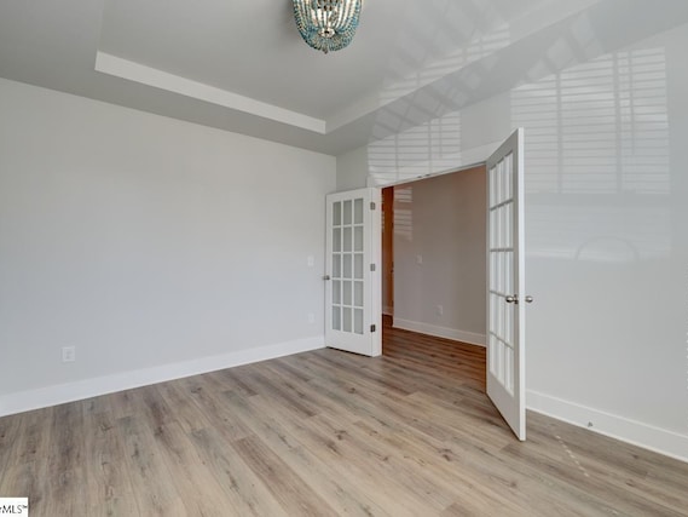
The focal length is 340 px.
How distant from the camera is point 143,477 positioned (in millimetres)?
1823

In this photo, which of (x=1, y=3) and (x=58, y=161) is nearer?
(x=1, y=3)

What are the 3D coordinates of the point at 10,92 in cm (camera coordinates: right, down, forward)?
(-252, -125, 263)

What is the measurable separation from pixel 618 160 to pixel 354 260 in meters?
2.69

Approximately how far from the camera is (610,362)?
2.17m

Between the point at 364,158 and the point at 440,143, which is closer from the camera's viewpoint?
the point at 440,143

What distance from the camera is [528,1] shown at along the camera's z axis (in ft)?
6.23

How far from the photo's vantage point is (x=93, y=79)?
2.60 metres

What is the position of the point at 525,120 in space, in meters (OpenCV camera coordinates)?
(1.43, -1.08, 2.57)

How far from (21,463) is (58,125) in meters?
2.44

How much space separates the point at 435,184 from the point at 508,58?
108 inches

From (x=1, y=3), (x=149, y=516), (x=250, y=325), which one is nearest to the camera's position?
(x=149, y=516)

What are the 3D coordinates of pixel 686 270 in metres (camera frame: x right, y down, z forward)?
(1.99, 0.07, 1.88)

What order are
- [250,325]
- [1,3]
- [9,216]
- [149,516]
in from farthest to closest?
[250,325]
[9,216]
[1,3]
[149,516]

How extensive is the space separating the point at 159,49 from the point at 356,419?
2995mm

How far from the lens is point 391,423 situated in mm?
2335

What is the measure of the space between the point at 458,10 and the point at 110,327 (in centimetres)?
357

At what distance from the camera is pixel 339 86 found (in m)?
2.94

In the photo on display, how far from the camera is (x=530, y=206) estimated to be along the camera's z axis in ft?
8.31

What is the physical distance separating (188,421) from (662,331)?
316 centimetres

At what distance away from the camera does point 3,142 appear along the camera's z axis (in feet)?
8.55

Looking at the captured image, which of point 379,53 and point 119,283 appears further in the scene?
point 119,283

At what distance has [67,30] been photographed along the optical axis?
2084 millimetres
